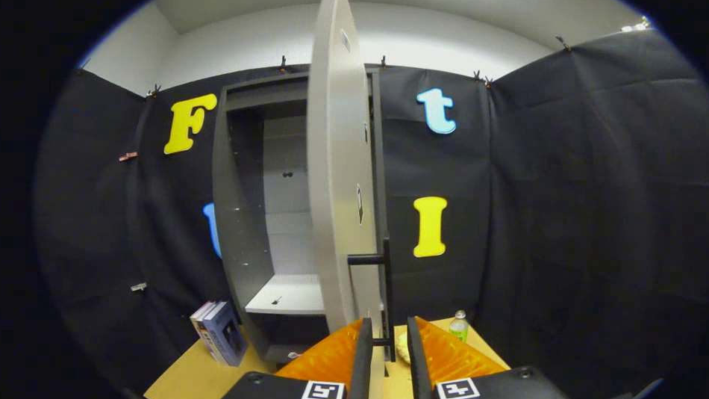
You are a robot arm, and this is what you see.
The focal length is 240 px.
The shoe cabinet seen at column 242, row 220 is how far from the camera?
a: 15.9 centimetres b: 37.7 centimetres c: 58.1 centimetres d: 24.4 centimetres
c
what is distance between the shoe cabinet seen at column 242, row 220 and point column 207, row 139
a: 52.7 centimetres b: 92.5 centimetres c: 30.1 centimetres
a
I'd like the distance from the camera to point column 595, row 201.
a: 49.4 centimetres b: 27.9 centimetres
a
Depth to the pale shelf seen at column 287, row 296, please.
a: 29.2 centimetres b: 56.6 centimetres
b
